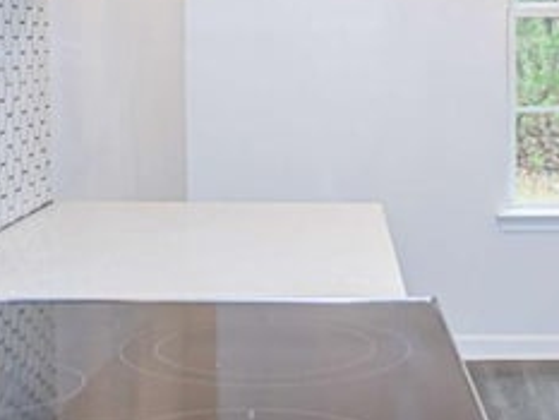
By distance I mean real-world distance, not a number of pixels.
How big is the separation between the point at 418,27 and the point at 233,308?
8.55 feet

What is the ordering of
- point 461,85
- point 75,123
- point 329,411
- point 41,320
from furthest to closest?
point 461,85 > point 75,123 > point 41,320 > point 329,411

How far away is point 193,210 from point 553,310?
2130 mm

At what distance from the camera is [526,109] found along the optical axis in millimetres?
3804

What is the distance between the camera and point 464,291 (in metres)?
3.85

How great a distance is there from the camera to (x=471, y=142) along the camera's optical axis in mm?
3768

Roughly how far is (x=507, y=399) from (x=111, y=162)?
156 centimetres

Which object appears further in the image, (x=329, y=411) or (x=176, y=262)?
(x=176, y=262)

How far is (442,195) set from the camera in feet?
12.5

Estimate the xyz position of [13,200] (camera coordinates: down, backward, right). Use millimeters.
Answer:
(-20, -1923, -477)

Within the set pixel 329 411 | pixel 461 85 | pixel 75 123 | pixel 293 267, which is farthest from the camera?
pixel 461 85

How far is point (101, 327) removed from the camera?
47.8 inches

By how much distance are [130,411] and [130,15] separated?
6.92 ft

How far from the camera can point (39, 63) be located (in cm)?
206

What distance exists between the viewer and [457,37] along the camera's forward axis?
372 centimetres

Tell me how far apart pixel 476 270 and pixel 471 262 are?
3 cm

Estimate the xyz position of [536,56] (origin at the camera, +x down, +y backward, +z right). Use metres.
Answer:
(-0.56, -3.79, 0.95)

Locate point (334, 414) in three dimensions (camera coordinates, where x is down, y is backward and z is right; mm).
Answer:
(172, -919, 48)

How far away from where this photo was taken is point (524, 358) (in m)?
3.85

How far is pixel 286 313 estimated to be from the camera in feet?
4.15

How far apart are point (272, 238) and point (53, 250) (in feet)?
1.17

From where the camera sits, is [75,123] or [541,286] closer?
[75,123]

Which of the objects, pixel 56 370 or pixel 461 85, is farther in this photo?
pixel 461 85
